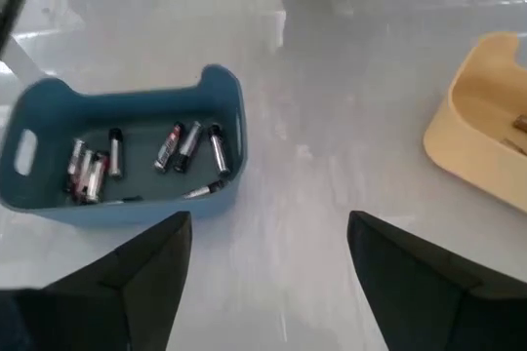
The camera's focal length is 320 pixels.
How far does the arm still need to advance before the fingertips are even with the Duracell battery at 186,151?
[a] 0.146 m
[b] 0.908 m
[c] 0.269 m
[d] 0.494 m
[a] 0.146 m
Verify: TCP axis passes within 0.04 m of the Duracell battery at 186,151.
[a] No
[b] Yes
[a] No
